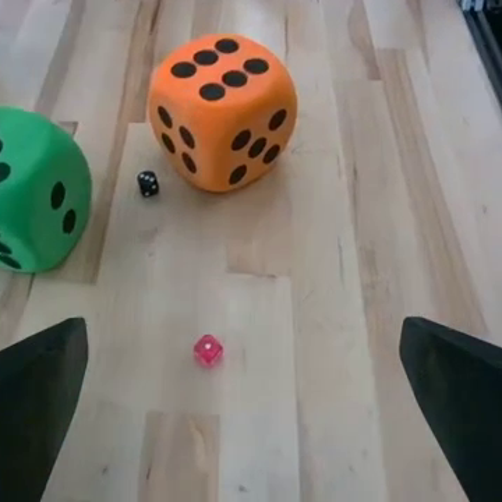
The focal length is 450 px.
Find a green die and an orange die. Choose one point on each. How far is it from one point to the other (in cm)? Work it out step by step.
Green die: at (2, 183), depth ~ 25.1 cm
Orange die: at (222, 89), depth ~ 28.8 cm
Difference in the image plane ~ 14.0 cm
Depth difference = 28.8 - 25.1 = 3.7 cm
Distance = sqrt(difference in the image plane**2 + depth difference**2) = sqrt(14.0**2 + 3.7**2) = 14.5 cm
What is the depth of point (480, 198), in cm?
33.7
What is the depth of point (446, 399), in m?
0.090
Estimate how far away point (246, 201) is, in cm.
34.1
